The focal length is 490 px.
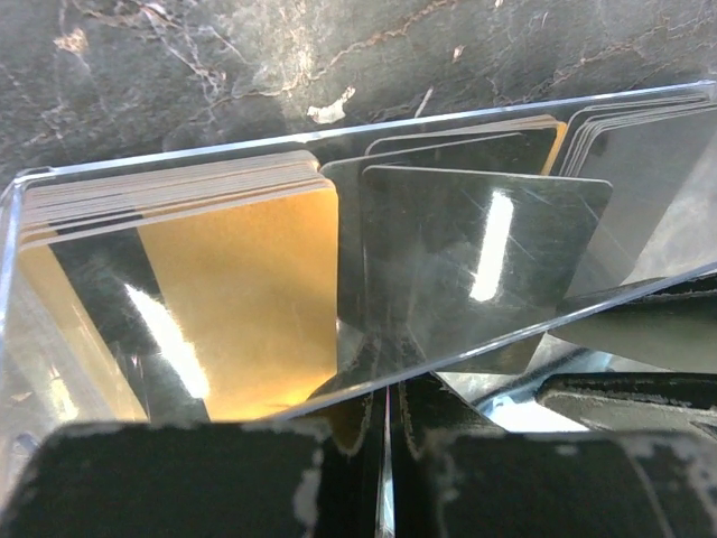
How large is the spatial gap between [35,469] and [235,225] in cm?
7.5

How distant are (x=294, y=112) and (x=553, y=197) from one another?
0.072 m

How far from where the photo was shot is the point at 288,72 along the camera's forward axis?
0.095m

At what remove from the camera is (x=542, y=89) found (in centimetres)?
12.2

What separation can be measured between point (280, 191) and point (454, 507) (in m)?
0.088

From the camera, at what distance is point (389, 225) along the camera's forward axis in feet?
0.388

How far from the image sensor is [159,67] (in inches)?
3.41

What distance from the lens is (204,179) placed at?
0.103 m

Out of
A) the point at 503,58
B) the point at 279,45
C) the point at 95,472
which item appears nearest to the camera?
the point at 95,472

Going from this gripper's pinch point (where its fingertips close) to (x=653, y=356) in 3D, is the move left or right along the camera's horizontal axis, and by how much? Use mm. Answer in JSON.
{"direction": "right", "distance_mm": 75}

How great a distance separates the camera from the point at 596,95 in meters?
0.132

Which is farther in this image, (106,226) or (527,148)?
(527,148)

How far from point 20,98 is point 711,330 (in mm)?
157

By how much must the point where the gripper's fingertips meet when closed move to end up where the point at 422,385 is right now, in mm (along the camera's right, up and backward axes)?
(3, -3, 56)

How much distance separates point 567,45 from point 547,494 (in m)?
0.118

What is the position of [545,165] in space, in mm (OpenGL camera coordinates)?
(51, 28, -129)

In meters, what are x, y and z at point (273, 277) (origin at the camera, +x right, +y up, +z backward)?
(-0.018, -0.002, -0.107)

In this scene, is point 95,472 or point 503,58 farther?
point 503,58

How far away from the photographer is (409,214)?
4.70 inches

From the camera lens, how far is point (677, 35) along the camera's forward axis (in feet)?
0.417

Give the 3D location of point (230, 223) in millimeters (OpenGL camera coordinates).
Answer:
(-27, 10, -105)

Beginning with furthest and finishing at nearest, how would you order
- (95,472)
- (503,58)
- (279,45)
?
(503,58)
(279,45)
(95,472)

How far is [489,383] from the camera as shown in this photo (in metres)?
0.244

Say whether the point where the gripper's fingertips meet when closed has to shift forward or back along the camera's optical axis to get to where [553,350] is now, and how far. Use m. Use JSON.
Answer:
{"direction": "forward", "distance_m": 0.088}

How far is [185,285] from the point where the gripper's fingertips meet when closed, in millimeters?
66

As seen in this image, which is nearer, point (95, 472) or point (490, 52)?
point (95, 472)

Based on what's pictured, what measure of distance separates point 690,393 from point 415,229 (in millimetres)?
73
